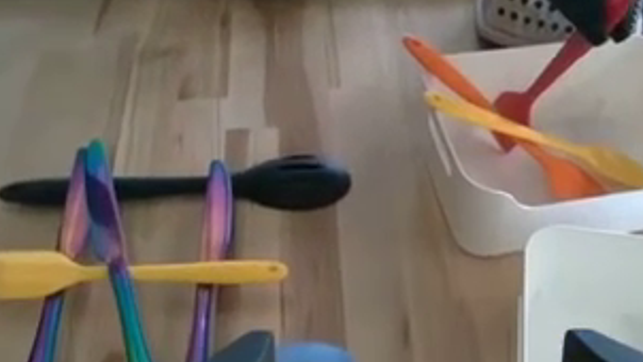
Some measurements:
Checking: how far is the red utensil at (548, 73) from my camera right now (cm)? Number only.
52.4
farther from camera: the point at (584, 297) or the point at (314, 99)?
point at (314, 99)
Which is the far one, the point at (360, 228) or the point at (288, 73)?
point at (288, 73)
